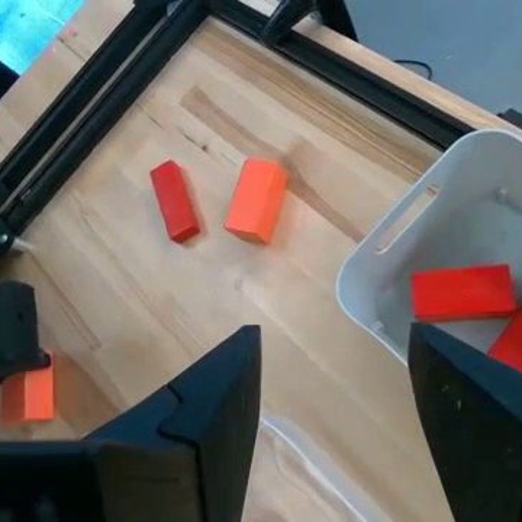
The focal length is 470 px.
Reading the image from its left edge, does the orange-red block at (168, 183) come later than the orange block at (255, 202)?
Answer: no
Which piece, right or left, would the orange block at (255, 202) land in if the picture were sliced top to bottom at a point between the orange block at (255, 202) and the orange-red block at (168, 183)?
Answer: right
